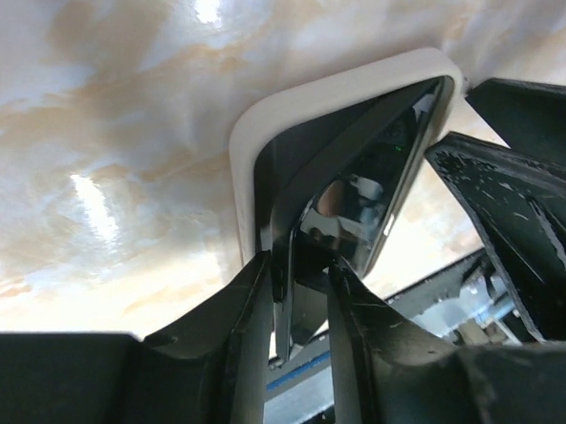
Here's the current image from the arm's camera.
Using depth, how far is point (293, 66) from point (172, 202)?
5.2 cm
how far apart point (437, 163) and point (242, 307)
8.8 cm
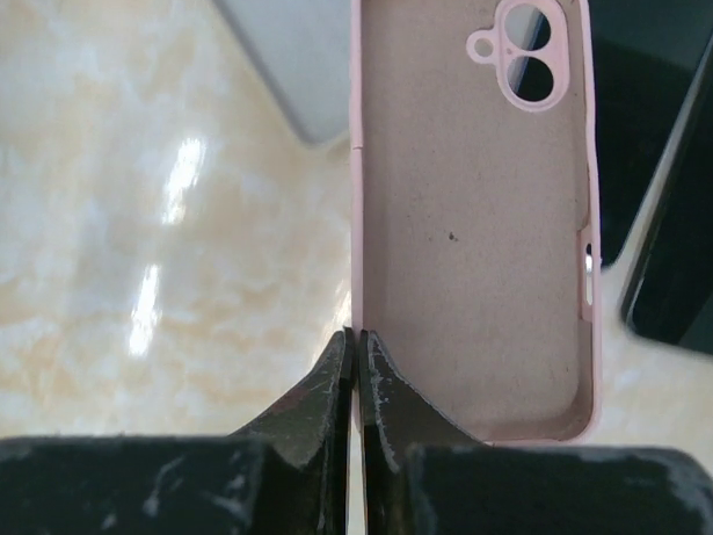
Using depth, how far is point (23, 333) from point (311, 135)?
20.0 cm
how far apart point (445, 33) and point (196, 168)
15.4 cm
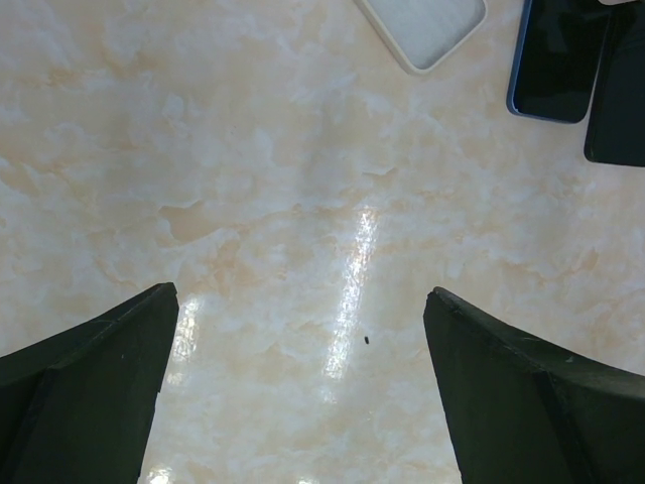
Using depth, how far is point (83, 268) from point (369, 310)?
21.7 cm
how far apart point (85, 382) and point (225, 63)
26.0 cm
